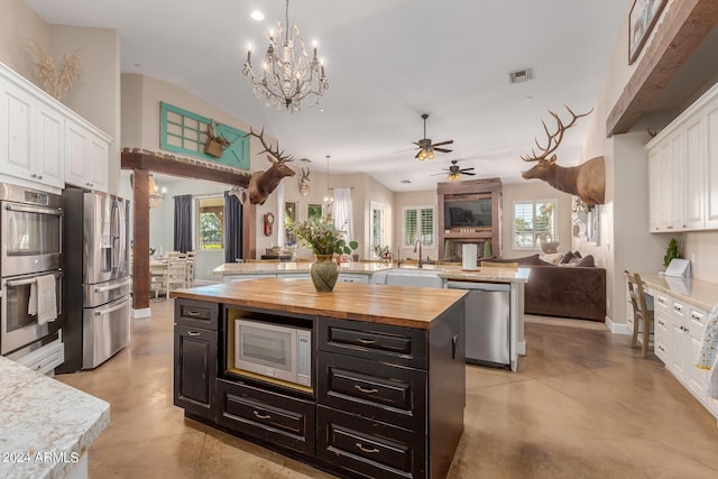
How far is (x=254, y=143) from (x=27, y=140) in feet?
16.3

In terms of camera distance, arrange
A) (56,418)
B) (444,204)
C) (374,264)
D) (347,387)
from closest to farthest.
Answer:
(56,418) → (347,387) → (374,264) → (444,204)

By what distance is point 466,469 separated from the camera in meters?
1.92

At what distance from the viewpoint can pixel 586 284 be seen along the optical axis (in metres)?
5.27

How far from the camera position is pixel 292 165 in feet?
29.9

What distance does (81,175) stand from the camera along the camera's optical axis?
11.6 ft

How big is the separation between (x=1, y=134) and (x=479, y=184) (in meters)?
10.2

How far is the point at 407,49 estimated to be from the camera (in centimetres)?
432

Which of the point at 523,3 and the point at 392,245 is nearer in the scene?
the point at 523,3

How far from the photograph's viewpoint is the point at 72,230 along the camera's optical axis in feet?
10.8

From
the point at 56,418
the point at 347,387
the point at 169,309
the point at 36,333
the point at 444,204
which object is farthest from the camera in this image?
the point at 444,204

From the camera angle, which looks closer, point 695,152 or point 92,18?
point 695,152

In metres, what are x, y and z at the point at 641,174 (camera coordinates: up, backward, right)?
(0.81, -4.41, 3.51)

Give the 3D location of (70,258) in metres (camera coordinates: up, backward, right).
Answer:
(-0.18, -3.29, -2.69)

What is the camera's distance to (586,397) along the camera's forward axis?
2758mm

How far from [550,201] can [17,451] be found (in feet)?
38.3

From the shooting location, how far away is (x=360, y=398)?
172 centimetres

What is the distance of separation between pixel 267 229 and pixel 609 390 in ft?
22.3

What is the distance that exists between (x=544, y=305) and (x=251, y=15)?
566cm

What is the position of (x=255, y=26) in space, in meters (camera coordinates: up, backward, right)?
(2.52, -4.20, -1.23)

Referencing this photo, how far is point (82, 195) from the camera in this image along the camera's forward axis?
3.29 meters

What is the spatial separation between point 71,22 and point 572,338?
7086mm

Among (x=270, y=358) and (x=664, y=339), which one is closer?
(x=270, y=358)
